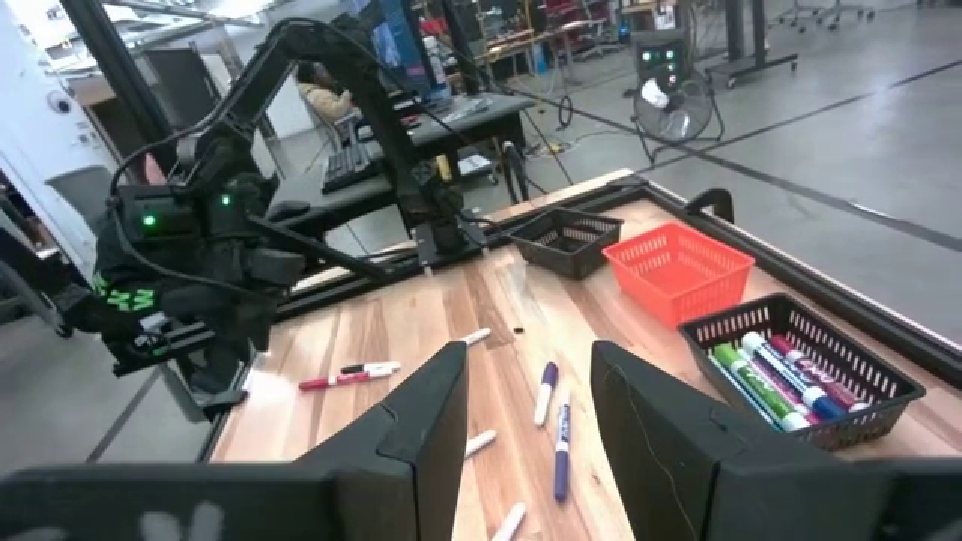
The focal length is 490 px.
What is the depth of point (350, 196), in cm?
123.6
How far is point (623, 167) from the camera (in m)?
3.423
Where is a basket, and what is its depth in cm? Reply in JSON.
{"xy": [680, 271], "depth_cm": 64.3}
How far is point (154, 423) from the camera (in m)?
2.357
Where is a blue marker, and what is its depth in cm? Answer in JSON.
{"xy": [562, 445], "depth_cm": 44.8}
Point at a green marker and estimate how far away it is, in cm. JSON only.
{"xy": [776, 406], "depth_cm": 39.7}
